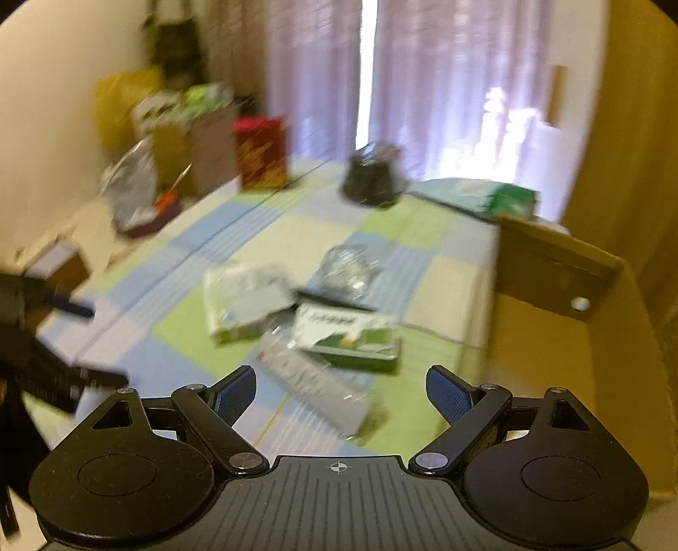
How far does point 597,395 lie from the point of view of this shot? about 29.5 centimeters
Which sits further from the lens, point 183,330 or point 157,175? point 157,175
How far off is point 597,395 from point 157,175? about 157.3 centimeters
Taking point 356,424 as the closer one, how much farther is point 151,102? about 85.1 centimeters
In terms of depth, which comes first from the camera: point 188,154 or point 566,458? point 566,458
